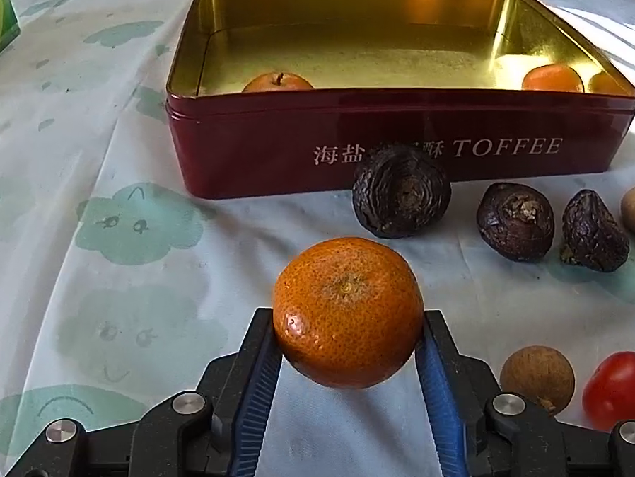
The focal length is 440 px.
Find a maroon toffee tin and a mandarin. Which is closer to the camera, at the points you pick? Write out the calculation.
Maroon toffee tin: pixel (401, 115), depth ≈ 16.9 cm
Mandarin: pixel (348, 311), depth ≈ 10.2 cm
Comparison: 10.2 < 16.9
Closer: mandarin
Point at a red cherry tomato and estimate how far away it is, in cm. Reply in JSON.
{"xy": [624, 390], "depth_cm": 10.8}
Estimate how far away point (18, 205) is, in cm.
17.2
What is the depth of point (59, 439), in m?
0.06
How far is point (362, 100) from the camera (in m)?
0.16
